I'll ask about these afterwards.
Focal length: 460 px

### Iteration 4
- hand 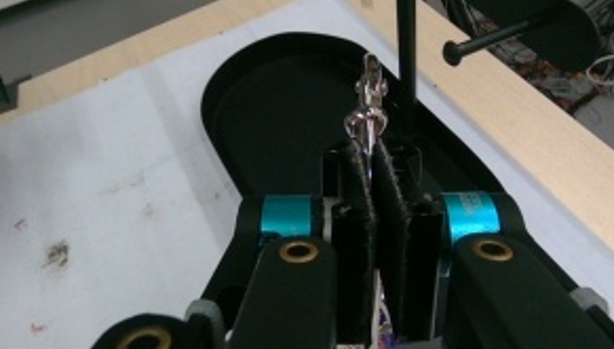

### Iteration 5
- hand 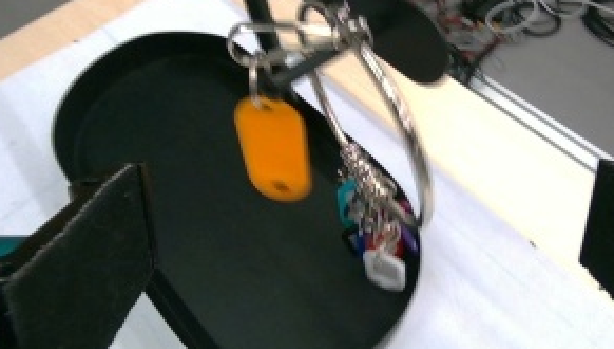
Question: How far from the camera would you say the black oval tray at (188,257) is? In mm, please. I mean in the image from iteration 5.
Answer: 296 mm.

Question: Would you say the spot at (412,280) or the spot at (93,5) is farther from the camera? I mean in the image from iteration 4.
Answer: The spot at (93,5).

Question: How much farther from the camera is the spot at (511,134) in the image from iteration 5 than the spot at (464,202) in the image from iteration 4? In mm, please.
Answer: 253 mm.

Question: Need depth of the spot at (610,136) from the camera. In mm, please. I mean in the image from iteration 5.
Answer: 1058 mm.

